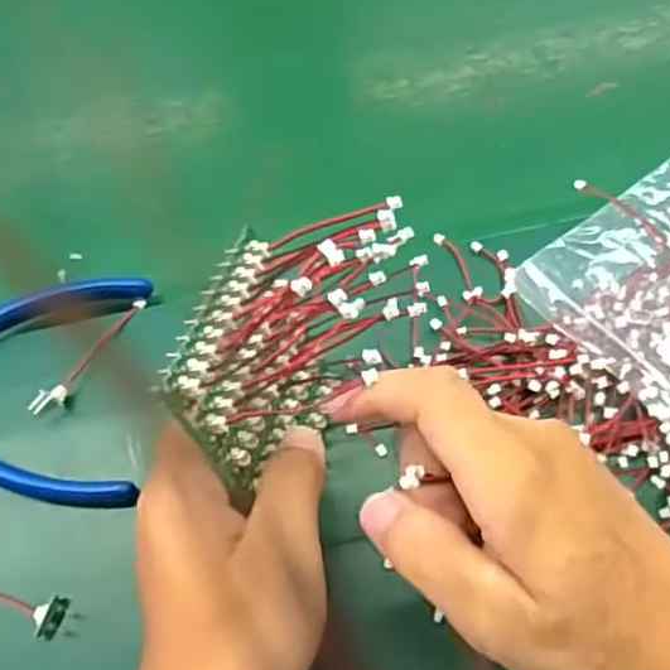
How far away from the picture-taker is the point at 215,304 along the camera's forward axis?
26.6 centimetres

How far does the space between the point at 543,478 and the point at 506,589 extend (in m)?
0.034

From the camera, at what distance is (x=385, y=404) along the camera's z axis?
238 millimetres

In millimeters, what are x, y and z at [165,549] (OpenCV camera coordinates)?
(-52, 68, 248)

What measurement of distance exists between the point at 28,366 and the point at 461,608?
22.9 centimetres

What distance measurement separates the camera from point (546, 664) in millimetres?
218

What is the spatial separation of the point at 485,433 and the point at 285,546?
78mm

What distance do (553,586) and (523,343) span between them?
0.137m

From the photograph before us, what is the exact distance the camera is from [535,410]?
331 mm

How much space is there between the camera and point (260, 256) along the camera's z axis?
0.938 feet

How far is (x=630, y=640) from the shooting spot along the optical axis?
0.720 feet

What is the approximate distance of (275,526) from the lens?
253mm

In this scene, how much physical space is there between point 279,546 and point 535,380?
0.138 meters

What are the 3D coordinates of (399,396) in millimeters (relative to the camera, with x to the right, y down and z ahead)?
(21, 20, 236)

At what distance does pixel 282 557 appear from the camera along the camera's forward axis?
25.1 centimetres

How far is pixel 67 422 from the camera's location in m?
0.349

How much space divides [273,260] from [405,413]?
0.085m

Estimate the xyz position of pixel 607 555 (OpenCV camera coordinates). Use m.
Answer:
(0.082, 0.066, 0.219)
